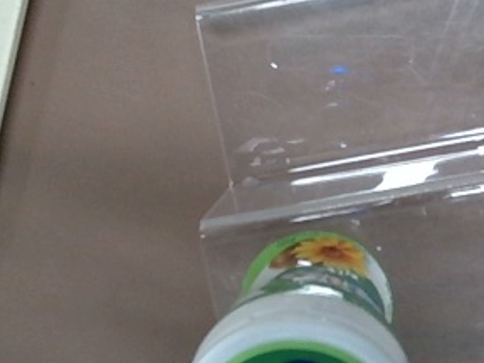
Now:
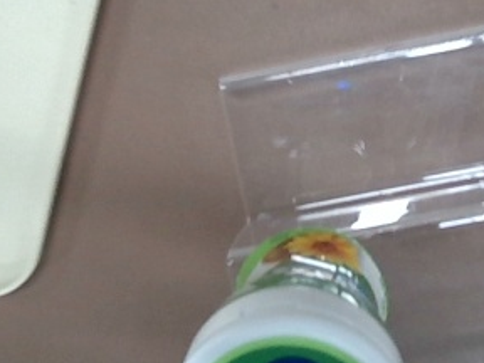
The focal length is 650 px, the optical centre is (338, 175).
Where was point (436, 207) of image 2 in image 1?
[462, 171]
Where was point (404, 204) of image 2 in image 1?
[424, 167]
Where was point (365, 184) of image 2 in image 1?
[376, 141]
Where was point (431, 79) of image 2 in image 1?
[460, 11]
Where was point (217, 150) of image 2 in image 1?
[194, 98]
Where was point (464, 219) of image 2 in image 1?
out of view
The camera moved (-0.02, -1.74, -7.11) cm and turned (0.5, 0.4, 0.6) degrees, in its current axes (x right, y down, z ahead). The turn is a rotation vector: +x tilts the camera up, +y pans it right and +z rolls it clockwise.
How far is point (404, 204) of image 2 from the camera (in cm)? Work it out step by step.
Same point in image 1: (424, 167)
Lens distortion: small
Corrected for the turn = (424, 167) rotated by (-0.5, -0.4, -0.6) degrees = (419, 172)
Shift in y = 172 − 204 = -32 px
Pixels from centre = 172 − 175 = -3 px
Depth = (focal length × move down − pixels from centre × move ahead) / shift = (650 × (-1.74) − (-3) × (-7.11)) / (-32) = (-1131 − 21.33) / (-32) = -1152.33 / (-32) = 36.0 cm
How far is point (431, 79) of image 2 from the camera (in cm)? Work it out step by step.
Same point in image 1: (460, 11)
Lens distortion: small
Corrected for the turn = (460, 11) rotated by (-0.5, -0.4, -0.6) degrees = (453, 16)
Shift in y = 16 − 79 = -63 px
Pixels from centre = 16 − 175 = -159 px
Depth = (focal length × move down − pixels from centre × move ahead) / shift = (650 × (-1.74) − (-159) × (-7.11)) / (-63) = (-1131 − 1130.49) / (-63) = -2261.49 / (-63) = 35.9 cm
